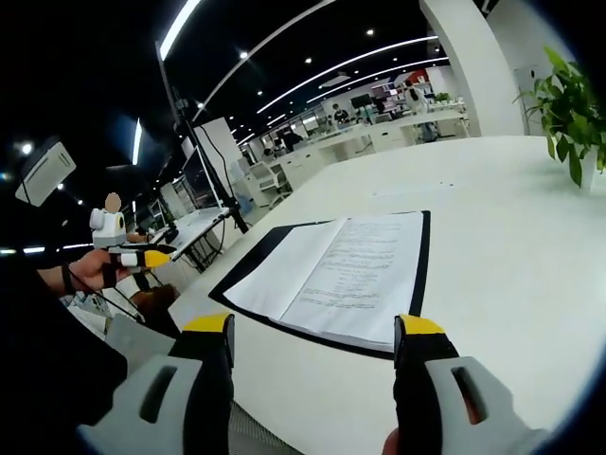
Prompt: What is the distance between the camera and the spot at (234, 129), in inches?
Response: About 193.9 in from the camera.

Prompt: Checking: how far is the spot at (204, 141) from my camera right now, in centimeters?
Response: About 387.7 cm.

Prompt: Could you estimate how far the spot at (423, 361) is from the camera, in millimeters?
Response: Roughly 77 mm from the viewpoint.

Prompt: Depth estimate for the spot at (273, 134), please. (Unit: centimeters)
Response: Close to 528.1 cm.

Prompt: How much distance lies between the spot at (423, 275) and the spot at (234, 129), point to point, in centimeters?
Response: It's about 603.8 cm.

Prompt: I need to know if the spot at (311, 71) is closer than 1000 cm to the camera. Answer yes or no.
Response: Yes.

